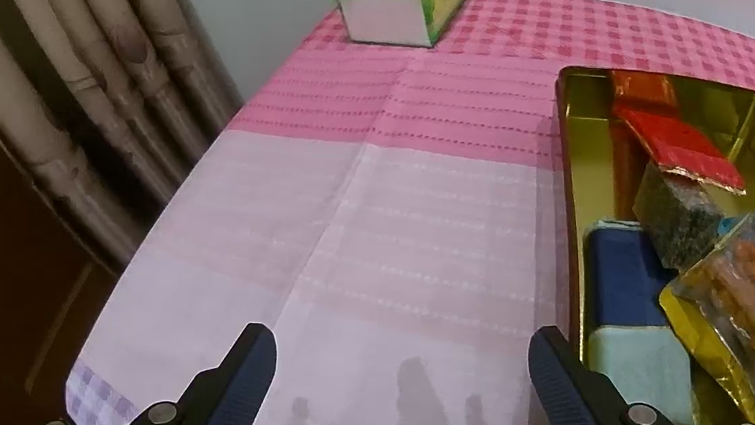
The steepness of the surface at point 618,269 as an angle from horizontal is 2°.
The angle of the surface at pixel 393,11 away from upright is 2°.
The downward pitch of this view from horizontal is 50°.
